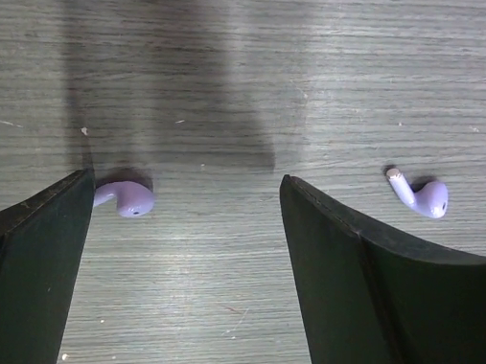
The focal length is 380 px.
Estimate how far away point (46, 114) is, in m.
0.140
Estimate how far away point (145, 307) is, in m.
0.190
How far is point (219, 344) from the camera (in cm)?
20.8
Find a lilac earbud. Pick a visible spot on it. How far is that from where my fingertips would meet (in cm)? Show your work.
Where the fingertips would meet: at (185, 180), depth ≈ 14.9 cm
Lilac earbud: at (430, 202), depth ≈ 16.3 cm
Ahead = object depth - fingertip depth = 16.3 - 14.9 = 1.4 cm
Right of the fingertips ≈ 10.7 cm
Down from the fingertips ≈ 1.2 cm
Total distance = √(ahead² + right² + down²) = √(1.4² + 10.7² + 1.2²) = 10.9 cm
